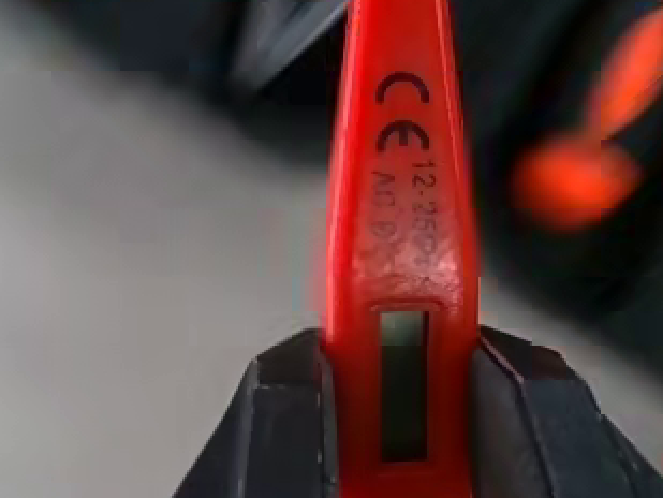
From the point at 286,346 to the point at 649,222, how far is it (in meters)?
0.111

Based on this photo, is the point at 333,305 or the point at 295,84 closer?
the point at 333,305

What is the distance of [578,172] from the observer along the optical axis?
0.168 m

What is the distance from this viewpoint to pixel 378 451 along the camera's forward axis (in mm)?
90

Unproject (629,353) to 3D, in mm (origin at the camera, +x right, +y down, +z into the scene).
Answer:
(60, 21, 170)

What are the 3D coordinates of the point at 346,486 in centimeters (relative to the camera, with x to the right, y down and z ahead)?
(0.2, 2.6, 9.1)

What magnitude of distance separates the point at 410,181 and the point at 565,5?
0.104 meters

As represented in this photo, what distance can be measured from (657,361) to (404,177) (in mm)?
101

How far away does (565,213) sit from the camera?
16.8 cm

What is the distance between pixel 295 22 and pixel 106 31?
3.8 cm

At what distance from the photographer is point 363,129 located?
93mm

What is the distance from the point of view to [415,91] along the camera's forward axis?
9.5 cm

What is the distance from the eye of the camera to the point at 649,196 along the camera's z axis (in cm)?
17.5

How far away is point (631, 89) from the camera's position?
17.3 centimetres

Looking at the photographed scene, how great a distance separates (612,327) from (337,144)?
96 mm

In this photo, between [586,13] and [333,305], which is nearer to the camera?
[333,305]

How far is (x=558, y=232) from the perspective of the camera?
171 millimetres

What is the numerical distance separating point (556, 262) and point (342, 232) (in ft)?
0.298

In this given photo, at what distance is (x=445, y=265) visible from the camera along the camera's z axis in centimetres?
9.1

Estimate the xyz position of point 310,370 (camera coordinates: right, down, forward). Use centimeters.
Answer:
(-0.2, 1.2, 8.4)

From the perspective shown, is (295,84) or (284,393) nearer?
(284,393)
